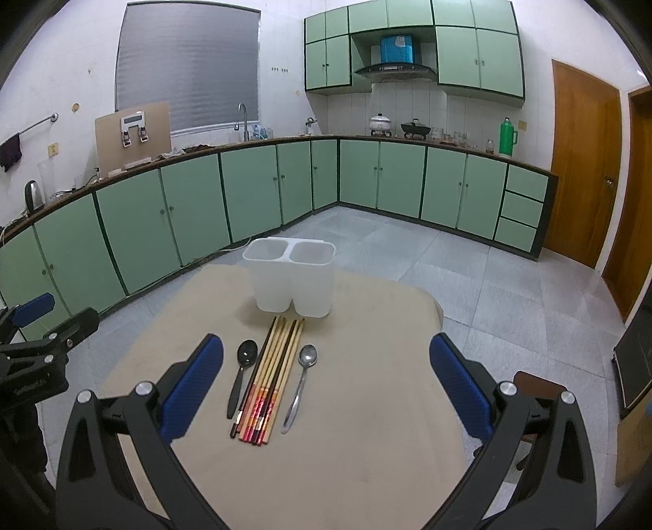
Query: Is the white two-compartment utensil holder at (292,282) too wide to fit between gripper fingers opened all the way to 30 cm? (Y/N)
Result: N
Query: which way does the metal spoon at (302,385) move in the image to get to the white two-compartment utensil holder at (292,282), up or down?
Result: up
Query: what's the camera-frame offset from the black spoon at (247,352) to the white two-compartment utensil holder at (292,282) (left/right, up/down, forward/back)?
Result: 6.8 cm right; 10.8 cm up; 5.1 cm forward
